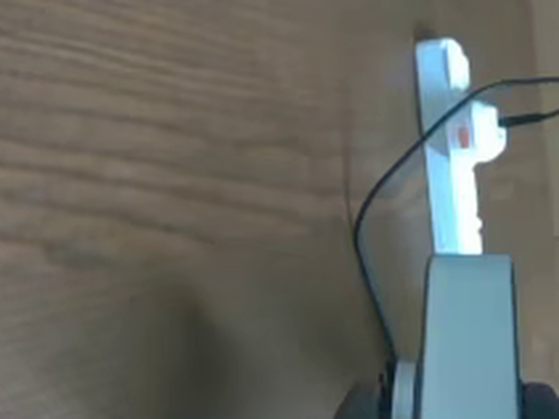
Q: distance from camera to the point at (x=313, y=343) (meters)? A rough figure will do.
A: ~0.53 m
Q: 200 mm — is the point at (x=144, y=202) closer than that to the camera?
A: no
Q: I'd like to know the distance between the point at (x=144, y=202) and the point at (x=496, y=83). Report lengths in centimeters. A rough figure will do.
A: ~58 cm
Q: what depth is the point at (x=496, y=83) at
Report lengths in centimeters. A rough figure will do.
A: ~90 cm
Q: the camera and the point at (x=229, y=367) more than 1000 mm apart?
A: no
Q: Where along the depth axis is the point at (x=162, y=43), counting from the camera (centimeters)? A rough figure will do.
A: ~43 cm
